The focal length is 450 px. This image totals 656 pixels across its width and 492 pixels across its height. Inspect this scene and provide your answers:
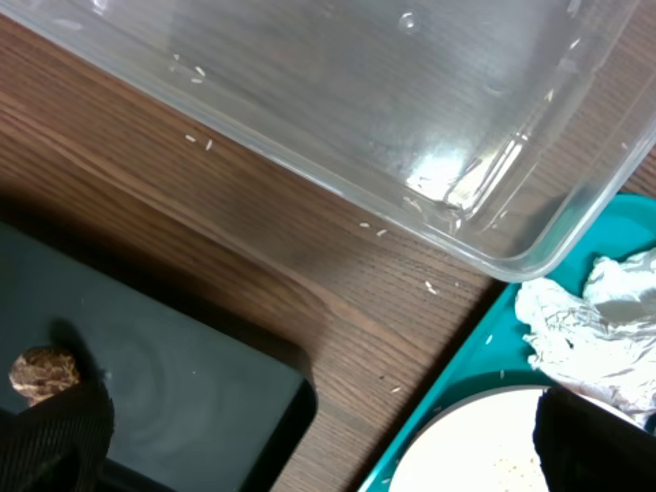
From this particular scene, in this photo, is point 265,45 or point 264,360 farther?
point 264,360

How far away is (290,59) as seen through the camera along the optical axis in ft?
0.851

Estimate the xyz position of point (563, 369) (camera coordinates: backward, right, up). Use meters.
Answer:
(-0.277, 0.148, -0.078)

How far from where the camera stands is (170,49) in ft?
0.856

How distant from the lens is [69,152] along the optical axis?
27.7cm

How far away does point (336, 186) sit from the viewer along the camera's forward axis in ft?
0.887

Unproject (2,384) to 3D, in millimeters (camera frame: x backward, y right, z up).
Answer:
(-314, -235, -100)

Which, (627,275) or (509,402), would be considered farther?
(509,402)

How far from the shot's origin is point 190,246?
288 mm

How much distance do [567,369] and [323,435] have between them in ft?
0.554

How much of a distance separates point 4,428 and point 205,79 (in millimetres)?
235

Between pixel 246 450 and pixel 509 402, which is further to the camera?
pixel 246 450

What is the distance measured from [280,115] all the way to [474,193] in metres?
0.127

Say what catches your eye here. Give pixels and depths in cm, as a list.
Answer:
- black tray (161, 383): 30.9 cm

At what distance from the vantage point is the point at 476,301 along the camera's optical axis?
0.288 m

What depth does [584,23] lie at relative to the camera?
24.6 cm

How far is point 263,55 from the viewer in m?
0.259

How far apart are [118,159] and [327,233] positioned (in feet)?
0.458
